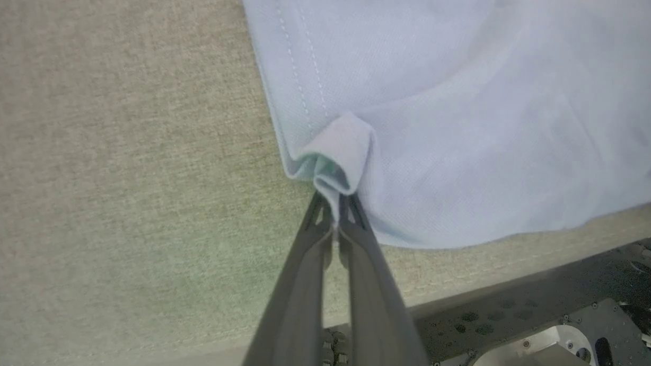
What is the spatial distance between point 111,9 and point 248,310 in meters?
0.13

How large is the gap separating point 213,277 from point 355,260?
2.73 inches

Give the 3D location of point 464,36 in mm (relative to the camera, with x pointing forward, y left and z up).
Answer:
(96, -54, 57)

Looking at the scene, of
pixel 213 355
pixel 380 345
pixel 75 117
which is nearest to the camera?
pixel 380 345

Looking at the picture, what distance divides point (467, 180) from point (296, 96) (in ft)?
0.25

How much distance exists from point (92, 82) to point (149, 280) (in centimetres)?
8.2

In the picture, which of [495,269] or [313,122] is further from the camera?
[495,269]

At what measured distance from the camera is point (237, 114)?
0.317 ft

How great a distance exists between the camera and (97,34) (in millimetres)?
91

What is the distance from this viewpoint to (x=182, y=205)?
101mm

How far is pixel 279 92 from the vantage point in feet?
0.31

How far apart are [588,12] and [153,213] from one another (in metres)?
0.20

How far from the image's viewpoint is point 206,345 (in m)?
0.12

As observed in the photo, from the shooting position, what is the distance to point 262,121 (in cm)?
9.7

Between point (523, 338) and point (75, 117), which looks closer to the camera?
point (75, 117)

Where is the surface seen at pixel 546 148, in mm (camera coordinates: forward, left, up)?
(105, -93, 15)

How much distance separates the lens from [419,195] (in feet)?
0.34

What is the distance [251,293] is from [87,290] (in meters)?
0.07

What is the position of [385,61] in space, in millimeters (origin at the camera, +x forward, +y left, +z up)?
(96, -23, 46)

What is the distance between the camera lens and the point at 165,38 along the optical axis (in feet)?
0.30

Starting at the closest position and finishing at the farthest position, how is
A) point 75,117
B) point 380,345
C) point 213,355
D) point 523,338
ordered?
point 380,345 < point 75,117 < point 213,355 < point 523,338

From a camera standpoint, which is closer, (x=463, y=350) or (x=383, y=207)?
(x=383, y=207)

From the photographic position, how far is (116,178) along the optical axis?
9.8 cm
